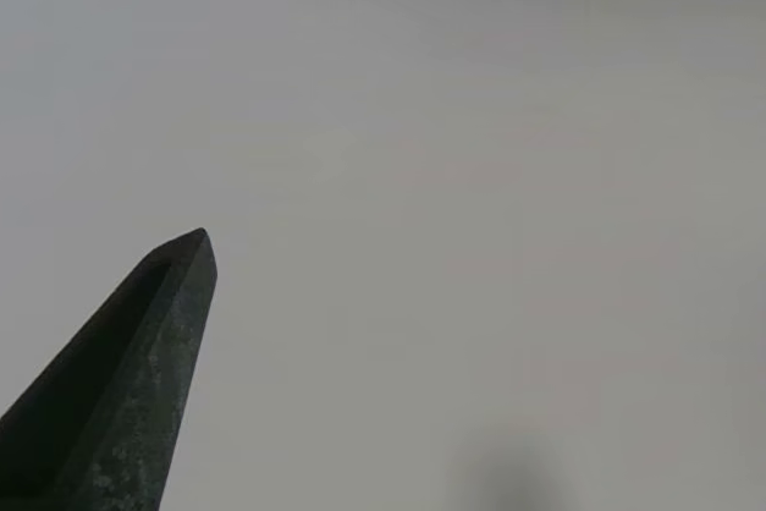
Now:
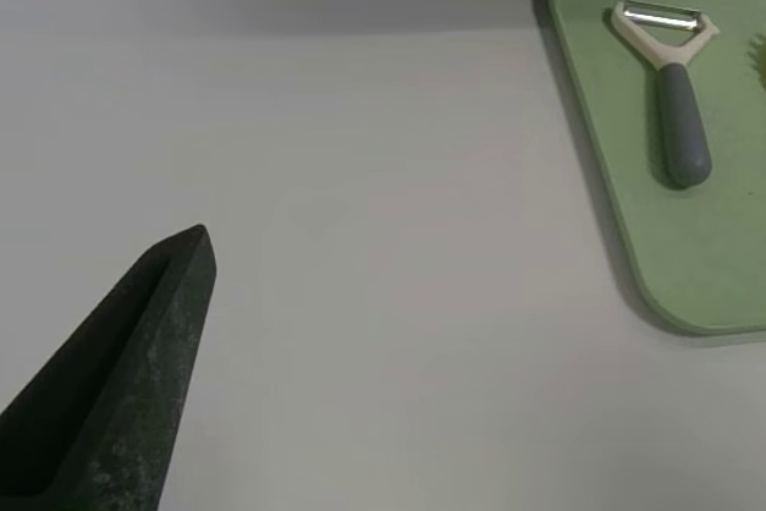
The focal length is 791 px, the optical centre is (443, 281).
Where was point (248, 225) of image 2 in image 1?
[441, 122]
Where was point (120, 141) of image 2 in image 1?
[301, 53]
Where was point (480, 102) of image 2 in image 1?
[728, 25]
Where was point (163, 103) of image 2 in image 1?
[352, 26]
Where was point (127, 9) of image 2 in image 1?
out of view
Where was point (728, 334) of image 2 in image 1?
out of view
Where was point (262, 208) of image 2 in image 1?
[459, 108]
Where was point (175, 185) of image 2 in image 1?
[357, 88]
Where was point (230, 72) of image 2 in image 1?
[429, 4]
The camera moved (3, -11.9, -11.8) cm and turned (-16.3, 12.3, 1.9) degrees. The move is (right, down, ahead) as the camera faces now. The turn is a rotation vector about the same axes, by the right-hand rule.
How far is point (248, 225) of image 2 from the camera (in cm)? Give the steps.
Match in image 1: (441, 122)
Lens distortion: small
Corrected for the turn = (441, 122) rotated by (16.3, -12.3, -1.9) degrees = (247, -139)
Parallax in y = -139 − 225 = -364 px
Pixels from centre = -139 − 281 = -420 px
Depth = (focal length × move down − pixels from centre × move ahead) ÷ parallax = (791 × (-11.9) − (-420) × (-11.8)) ÷ (-364) = (-9412.9 − 4956) ÷ (-364) = -14368.9 ÷ (-364) = 39.5 cm
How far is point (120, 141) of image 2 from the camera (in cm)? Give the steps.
Match in image 1: (301, 53)
Lens distortion: small
Corrected for the turn = (301, 53) rotated by (16.3, -12.3, -1.9) degrees = (66, -241)
Parallax in y = -241 − 141 = -382 px
Pixels from centre = -241 − 281 = -522 px
Depth = (focal length × move down − pixels from centre × move ahead) ÷ parallax = (791 × (-11.9) − (-522) × (-11.8)) ÷ (-382) = (-9412.9 − 6159.6) ÷ (-382) = -15572.5 ÷ (-382) = 40.8 cm
